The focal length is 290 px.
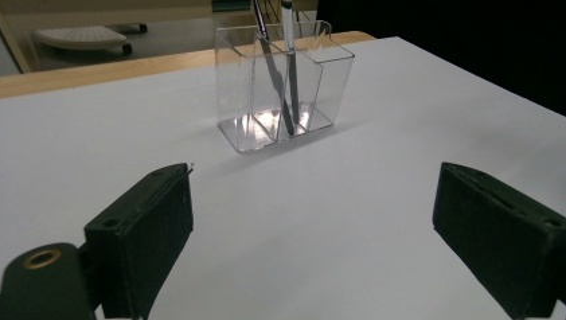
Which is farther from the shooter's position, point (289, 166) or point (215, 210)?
point (289, 166)

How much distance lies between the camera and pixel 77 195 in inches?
9.00

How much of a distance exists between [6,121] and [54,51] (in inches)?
69.12

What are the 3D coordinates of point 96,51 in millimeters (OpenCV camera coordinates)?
(-1078, -624, 1668)

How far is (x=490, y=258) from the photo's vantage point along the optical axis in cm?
7.5

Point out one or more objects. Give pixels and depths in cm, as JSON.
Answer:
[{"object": "holder", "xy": [313, 73], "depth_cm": 27.2}]

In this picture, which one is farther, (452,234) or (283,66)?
(283,66)

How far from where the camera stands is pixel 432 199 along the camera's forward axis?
0.276m

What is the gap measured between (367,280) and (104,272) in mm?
187

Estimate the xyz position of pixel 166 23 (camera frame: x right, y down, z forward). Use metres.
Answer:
(-0.865, -1.009, 2.142)

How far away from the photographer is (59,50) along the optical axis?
162.9 centimetres

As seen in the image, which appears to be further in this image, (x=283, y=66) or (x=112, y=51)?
(x=112, y=51)

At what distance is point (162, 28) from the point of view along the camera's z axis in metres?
2.055

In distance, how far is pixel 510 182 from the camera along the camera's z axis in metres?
0.312

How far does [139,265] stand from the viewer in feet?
0.215

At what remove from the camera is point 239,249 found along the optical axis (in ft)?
0.700

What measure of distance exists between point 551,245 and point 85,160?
30.4cm

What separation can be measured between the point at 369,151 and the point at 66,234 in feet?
0.917
